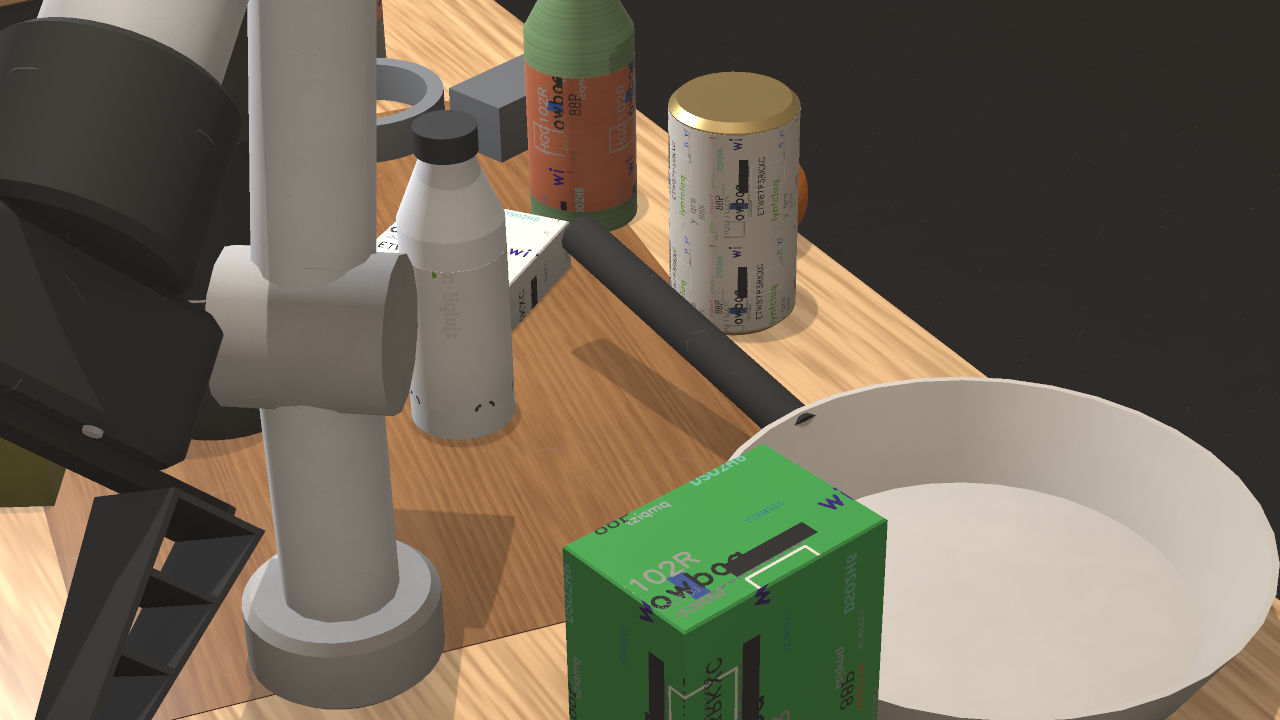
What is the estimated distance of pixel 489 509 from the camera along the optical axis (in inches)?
41.80

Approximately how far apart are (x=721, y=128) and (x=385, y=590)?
310 millimetres

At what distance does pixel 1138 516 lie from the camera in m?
1.033

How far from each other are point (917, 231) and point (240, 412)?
5.677 ft

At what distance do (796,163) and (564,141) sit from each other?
0.154 meters

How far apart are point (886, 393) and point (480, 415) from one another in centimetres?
19.6

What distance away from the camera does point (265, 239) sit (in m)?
0.864

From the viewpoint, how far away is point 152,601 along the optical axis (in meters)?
0.583

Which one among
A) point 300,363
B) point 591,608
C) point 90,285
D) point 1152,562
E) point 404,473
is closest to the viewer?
point 90,285

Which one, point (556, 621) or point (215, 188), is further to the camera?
point (556, 621)

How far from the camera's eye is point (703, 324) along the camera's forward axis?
1.087 metres

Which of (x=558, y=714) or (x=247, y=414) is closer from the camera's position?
(x=558, y=714)

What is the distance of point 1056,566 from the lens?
1.013m

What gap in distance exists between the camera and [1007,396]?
1.064m

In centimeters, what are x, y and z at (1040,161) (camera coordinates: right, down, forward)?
(50.4, -25.0, 289.4)

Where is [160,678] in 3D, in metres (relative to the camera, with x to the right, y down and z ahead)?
(-0.118, 0.078, 0.564)

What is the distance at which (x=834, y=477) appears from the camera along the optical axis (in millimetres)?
1052
